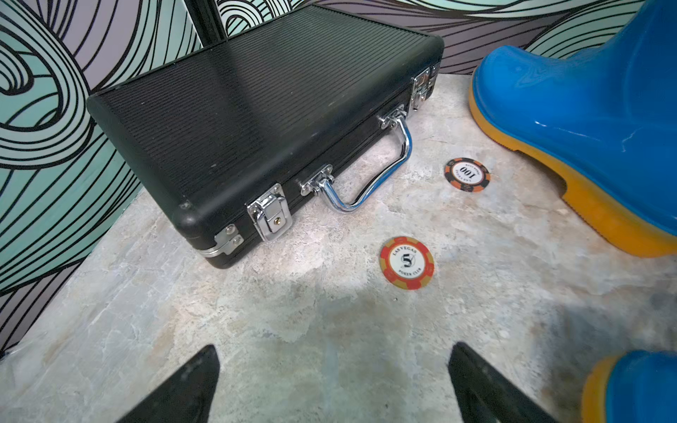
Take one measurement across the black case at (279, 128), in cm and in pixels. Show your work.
True size: about 29.5 cm
Edge pixels: (145, 187), (442, 58)
Size in pixels = sqrt((442 - 145)^2 + (187 - 58)^2) = 324 px
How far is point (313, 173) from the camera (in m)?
0.19
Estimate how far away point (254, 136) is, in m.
0.17
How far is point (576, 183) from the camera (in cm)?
19.2
